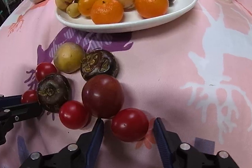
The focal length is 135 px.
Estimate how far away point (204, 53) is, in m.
0.145
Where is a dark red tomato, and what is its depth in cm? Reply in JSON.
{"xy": [102, 95], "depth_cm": 10.6}
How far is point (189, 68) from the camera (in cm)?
14.1
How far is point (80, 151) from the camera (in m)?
0.074
